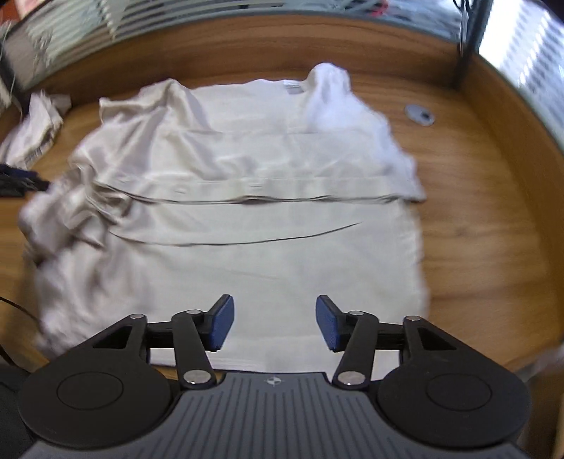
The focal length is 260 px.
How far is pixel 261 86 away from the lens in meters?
0.416

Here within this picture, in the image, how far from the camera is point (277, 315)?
236 mm

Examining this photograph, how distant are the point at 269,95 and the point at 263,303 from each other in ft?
1.113

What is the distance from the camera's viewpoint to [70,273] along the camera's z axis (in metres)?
0.257

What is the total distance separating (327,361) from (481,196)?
1.044 feet

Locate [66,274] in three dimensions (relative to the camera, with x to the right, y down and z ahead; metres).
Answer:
(-0.263, 0.050, 0.257)

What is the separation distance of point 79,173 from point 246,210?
0.998 ft

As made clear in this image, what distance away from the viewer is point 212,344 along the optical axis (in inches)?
3.28

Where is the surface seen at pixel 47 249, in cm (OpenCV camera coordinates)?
(-31.5, 2.1, 26.7)

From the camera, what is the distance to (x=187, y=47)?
41.6cm

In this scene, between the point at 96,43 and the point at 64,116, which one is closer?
the point at 96,43

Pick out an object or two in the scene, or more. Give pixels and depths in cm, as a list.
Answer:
- small round metal fitting (419,114): 37.6 cm
- cream satin shirt (246,226): 28.2 cm

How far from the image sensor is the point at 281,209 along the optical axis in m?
0.292

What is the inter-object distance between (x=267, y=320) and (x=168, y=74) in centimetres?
53.6

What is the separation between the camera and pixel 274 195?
300 mm

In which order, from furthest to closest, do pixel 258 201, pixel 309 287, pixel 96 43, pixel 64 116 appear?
pixel 64 116 → pixel 96 43 → pixel 258 201 → pixel 309 287

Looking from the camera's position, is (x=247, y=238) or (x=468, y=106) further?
(x=468, y=106)

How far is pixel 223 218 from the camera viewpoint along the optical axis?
0.286 metres
